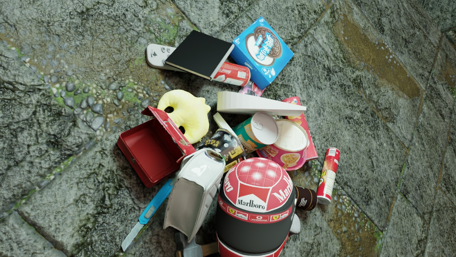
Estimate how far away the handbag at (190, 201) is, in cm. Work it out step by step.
Edge pixels: (211, 149), (178, 231)
Physical size across the line of sight ≈ 21.4 cm
Size in the image = √((211 - 178)² + (231 - 149)²) = 88 px
Focal length ≈ 330 px
Distance from the camera = focal length · physical size / size in the image = 330 · 21.4 / 88 = 80.2 cm
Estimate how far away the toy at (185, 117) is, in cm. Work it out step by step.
Edge pixels: (166, 92), (206, 134)
Physical size across the line of sight ≈ 16.7 cm
Size in the image = √((206 - 166)² + (134 - 92)²) = 58 px
Distance from the camera = focal length · physical size / size in the image = 330 · 16.7 / 58 = 95.0 cm
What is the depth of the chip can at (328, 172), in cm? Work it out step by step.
Edge pixels: (333, 147), (322, 204)
Physical size across the line of sight ≈ 21.0 cm
Size in the image = √((333 - 322)² + (204 - 147)²) = 58 px
Distance from the camera = focal length · physical size / size in the image = 330 · 21.0 / 58 = 119.5 cm
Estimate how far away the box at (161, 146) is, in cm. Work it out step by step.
Edge pixels: (141, 111), (181, 161)
Physical size across the line of sight ≈ 16.3 cm
Size in the image = √((181 - 141)² + (161 - 111)²) = 64 px
Distance from the camera = focal length · physical size / size in the image = 330 · 16.3 / 64 = 84.0 cm
